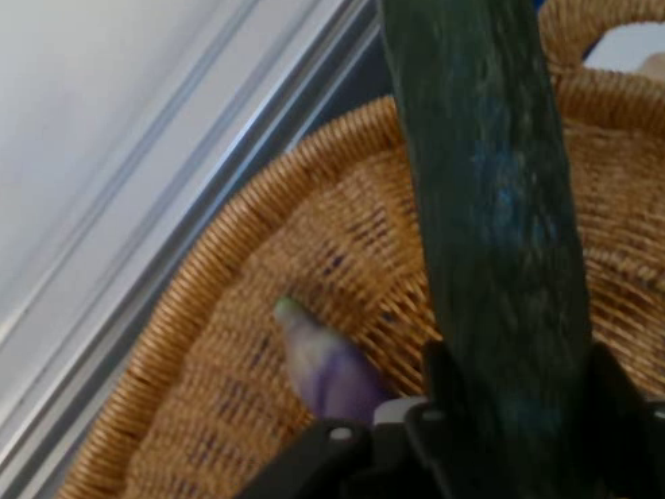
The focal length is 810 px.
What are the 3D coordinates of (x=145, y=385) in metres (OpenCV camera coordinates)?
(-0.080, 0.058, 0.353)

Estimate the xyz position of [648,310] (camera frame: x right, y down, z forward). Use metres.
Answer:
(0.117, 0.023, 0.300)

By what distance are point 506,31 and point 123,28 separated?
0.434 metres

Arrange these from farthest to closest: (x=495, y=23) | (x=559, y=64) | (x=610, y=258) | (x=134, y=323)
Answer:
(x=134, y=323) > (x=610, y=258) > (x=559, y=64) > (x=495, y=23)

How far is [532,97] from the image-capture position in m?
0.148

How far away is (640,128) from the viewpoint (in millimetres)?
273

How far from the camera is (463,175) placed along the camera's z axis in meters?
0.149

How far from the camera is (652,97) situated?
26.5 centimetres

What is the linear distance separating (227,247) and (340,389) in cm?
7.8

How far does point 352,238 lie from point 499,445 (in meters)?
0.181

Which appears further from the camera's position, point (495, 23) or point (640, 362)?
point (640, 362)

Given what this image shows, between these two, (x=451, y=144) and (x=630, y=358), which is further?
(x=630, y=358)

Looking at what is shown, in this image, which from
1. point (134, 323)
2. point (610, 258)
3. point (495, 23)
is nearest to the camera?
point (495, 23)

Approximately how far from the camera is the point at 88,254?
1.759ft

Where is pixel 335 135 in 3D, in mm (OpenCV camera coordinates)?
(1, -44, 315)

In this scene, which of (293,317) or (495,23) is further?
(293,317)

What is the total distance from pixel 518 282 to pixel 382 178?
0.567ft

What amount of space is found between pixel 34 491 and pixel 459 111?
448 mm

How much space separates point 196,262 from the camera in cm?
34.8

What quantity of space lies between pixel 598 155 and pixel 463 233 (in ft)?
0.512

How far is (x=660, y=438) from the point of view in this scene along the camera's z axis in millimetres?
121

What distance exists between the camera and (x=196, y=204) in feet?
1.658

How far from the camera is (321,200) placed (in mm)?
328
